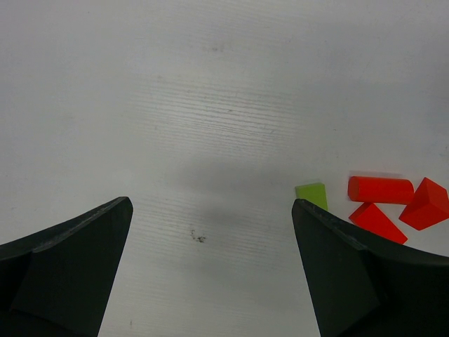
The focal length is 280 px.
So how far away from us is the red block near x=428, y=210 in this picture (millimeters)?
247
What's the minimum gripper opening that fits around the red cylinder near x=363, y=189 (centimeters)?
2.3
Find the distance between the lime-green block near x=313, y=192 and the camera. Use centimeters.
25.7
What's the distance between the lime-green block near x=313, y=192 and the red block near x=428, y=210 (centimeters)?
10.4
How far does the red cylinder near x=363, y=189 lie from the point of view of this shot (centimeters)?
24.5
